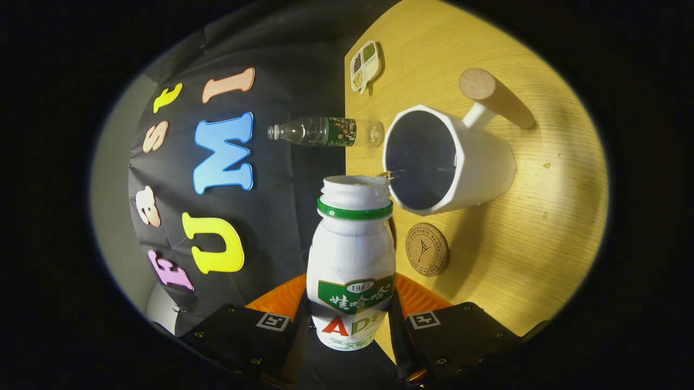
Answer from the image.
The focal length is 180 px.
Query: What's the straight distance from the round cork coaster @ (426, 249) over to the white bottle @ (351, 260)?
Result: 19.9cm.
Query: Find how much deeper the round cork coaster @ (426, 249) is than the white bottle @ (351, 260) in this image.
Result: 15.7cm.
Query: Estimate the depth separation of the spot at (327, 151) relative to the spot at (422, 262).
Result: 37.6cm.
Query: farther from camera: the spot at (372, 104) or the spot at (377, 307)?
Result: The spot at (372, 104).
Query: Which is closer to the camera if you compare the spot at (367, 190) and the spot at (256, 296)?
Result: The spot at (367, 190).
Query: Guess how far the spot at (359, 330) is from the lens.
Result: 9.6cm.
